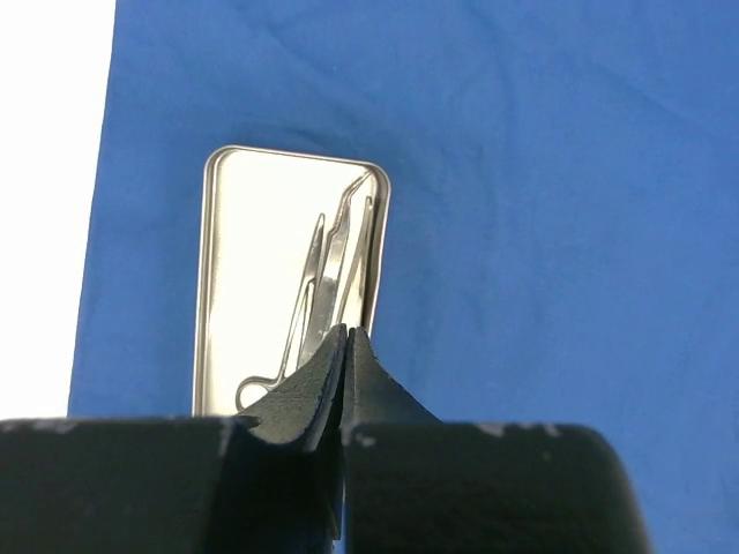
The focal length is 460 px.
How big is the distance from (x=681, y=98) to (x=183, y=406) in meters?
0.339

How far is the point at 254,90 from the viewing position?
0.222m

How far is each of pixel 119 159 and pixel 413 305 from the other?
172 millimetres

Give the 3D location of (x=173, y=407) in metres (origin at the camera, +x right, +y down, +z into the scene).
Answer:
(-0.111, 0.072, 0.260)

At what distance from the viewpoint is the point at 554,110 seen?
249 mm

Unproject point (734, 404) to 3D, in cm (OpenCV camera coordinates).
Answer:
(26.8, 8.9, 32.7)

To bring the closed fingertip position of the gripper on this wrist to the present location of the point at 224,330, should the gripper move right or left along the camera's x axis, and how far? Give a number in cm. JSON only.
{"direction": "left", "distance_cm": 7.4}

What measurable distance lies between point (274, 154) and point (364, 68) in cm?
6.2

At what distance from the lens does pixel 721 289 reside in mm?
298

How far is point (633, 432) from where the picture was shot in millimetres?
319

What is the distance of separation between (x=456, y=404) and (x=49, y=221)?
0.820ft

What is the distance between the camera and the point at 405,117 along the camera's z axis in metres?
0.237

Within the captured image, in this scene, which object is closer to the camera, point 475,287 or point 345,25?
point 345,25

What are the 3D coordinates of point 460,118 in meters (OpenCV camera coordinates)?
(0.050, -0.088, 0.242)

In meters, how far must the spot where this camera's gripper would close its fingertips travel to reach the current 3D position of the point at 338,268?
0.106

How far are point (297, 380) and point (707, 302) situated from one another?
12.45 inches

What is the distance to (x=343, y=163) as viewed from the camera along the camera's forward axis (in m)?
0.237

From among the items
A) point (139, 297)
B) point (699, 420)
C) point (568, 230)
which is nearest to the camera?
point (139, 297)

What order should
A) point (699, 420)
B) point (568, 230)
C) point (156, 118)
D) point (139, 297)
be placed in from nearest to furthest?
point (156, 118) < point (139, 297) < point (568, 230) < point (699, 420)

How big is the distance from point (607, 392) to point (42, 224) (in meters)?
0.352

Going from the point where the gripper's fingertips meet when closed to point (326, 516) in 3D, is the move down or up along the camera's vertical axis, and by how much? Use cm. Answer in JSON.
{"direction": "down", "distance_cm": 1.7}

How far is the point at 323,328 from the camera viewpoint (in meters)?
0.260

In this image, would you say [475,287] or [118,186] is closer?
[118,186]

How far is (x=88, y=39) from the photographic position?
206mm

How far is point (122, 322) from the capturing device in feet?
0.794

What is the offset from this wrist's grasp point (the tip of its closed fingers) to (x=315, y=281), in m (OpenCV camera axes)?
(-0.023, -0.018, 0.103)

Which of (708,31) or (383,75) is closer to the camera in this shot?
(383,75)
